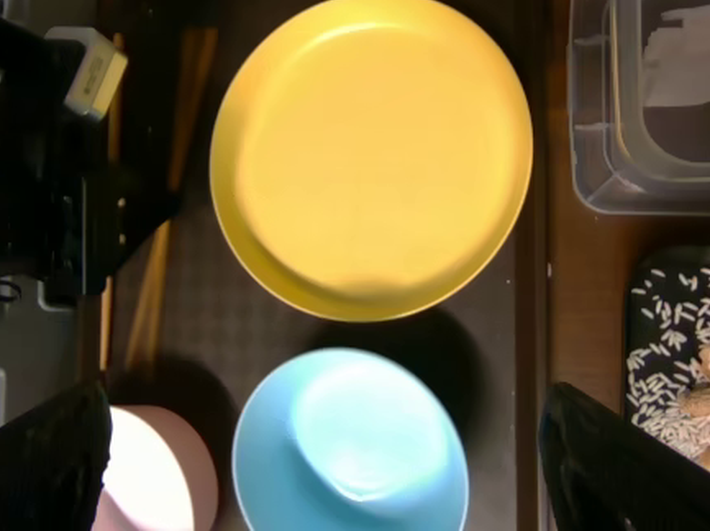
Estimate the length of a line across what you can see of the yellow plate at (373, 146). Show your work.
Actual size ≈ 18.3 cm
Edges: (212, 156), (530, 156)
Apparent size = 530 − 212 = 318 px
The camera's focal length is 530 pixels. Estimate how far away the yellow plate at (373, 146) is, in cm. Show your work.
Distance = focal length × actual size ÷ apparent size = 530 × 18.3 ÷ 318 = 30.5 cm
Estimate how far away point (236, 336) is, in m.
0.34
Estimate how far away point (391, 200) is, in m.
0.30
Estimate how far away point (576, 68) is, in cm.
27.4
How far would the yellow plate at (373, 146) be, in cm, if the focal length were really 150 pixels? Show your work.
Distance = focal length × actual size ÷ apparent size = 150 × 18.3 ÷ 318 = 8.6 cm
